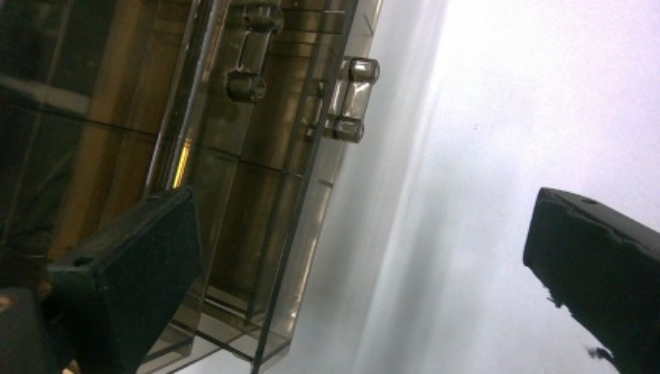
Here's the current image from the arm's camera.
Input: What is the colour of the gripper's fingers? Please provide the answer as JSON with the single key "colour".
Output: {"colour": "black"}
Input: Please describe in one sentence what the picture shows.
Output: The picture shows a transparent, smoky-tinted plastic object with small moulded protrusions on a white surface, viewed between two dark gripper fingers.
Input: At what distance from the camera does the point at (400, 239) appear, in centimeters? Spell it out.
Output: eighteen centimetres
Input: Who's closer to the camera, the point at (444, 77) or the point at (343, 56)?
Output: the point at (343, 56)
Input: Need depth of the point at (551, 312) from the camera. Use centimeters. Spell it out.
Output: fifteen centimetres
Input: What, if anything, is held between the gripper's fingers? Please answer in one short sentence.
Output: The gripper is open and does not appear to be gripping anything.
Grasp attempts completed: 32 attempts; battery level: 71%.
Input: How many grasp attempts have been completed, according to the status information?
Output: 32 attempts
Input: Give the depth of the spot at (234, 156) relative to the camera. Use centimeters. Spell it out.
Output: thirteen centimetres
